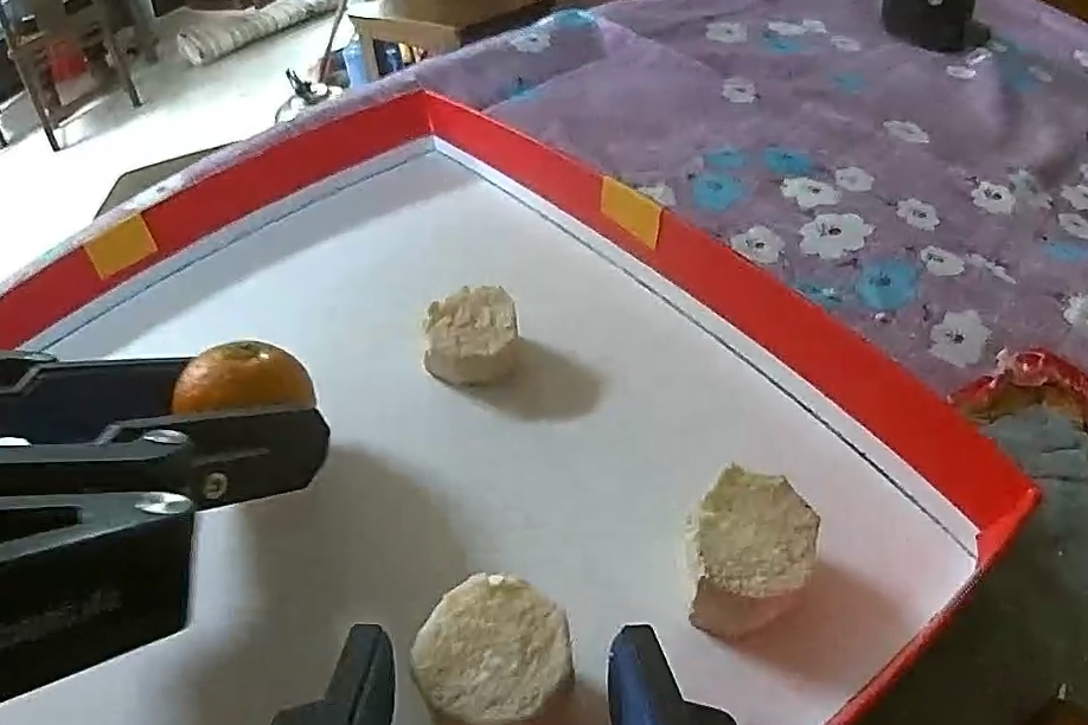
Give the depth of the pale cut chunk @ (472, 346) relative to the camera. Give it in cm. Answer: 17.8 centimetres
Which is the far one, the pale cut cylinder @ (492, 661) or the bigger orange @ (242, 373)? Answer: The bigger orange
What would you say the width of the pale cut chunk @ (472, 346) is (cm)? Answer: 2.4 centimetres
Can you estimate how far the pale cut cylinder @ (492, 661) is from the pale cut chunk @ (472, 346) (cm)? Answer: 9.0 centimetres
